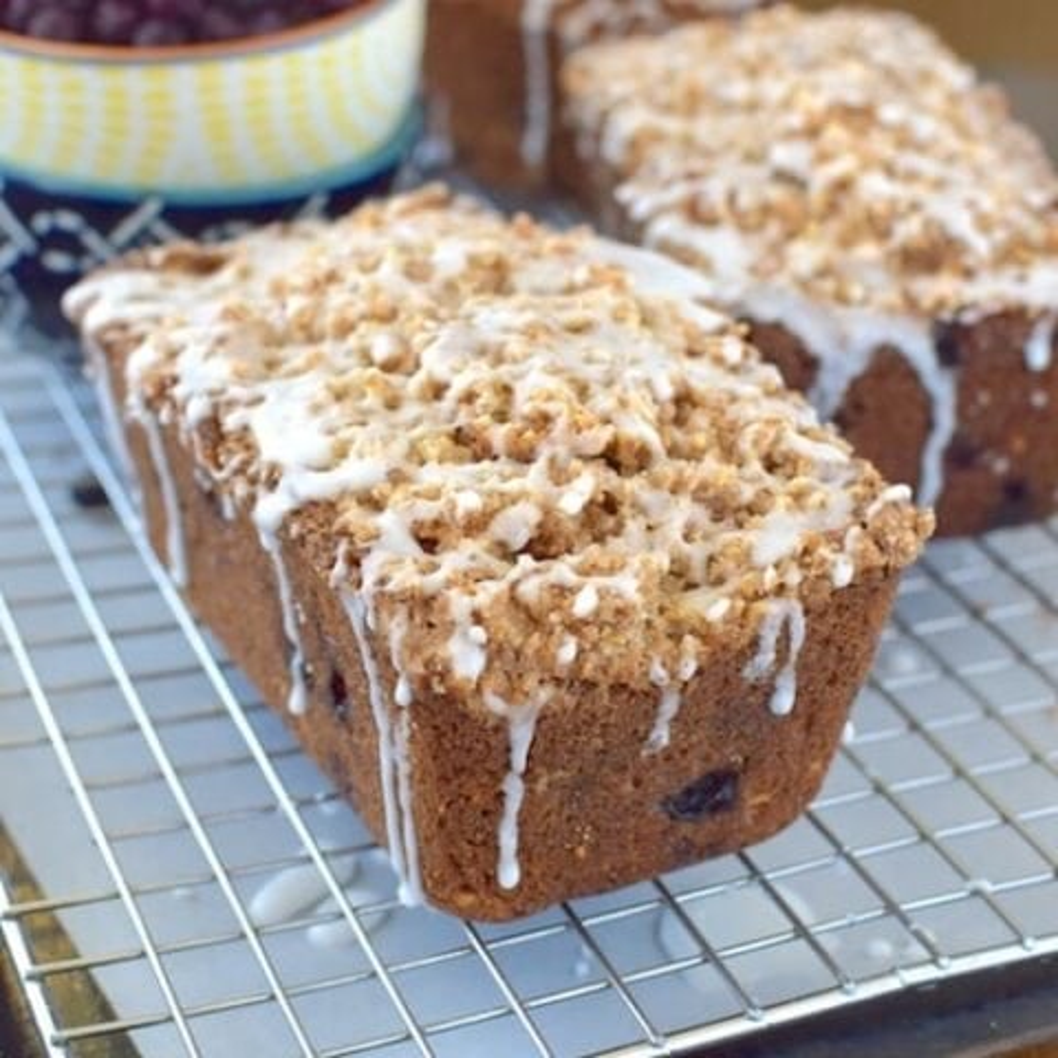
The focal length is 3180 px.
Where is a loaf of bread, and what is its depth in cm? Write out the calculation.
Position in the image: (503, 538)
Edge pixels: (113, 267), (827, 763)
Span in pixels = √((827 - 113)² + (763 - 267)²) = 869 px
Real span ≈ 13.6 cm
Depth = focal length · real span / span in pixels = 3180 · 13.6 / 869 = 49.8 cm
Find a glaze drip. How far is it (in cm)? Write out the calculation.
Position in the image: (514, 781)
Edge pixels: (508, 887), (519, 706)
Span in pixels = √((519 - 508)² + (887 - 706)²) = 181 px
Real span ≈ 2.7 cm
Depth = focal length · real span / span in pixels = 3180 · 2.7 / 181 = 47.4 cm
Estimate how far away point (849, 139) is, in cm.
60.7
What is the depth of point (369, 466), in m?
0.490
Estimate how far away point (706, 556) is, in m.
0.483
